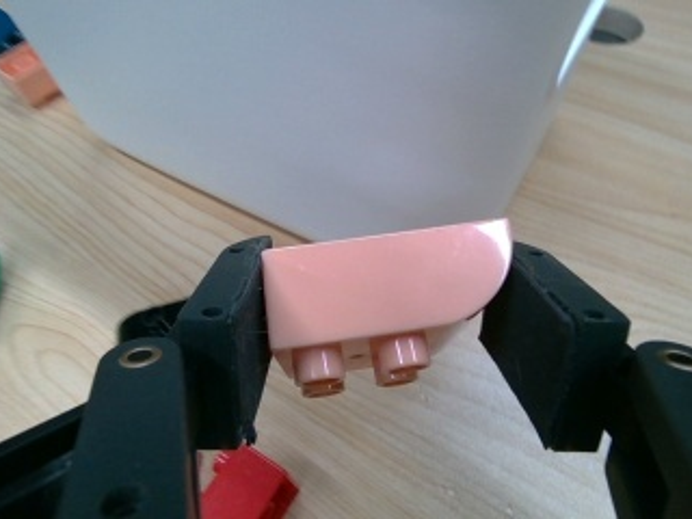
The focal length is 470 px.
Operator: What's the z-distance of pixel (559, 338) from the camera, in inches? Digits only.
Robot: 3.0
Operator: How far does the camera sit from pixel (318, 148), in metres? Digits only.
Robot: 0.162
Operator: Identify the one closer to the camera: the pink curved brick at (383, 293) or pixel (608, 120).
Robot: pink curved brick at (383, 293)
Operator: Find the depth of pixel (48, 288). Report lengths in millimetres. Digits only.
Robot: 227
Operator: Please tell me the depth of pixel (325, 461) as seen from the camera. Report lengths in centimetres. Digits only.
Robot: 17.5
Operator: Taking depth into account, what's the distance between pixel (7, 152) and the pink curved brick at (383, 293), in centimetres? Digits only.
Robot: 30.2
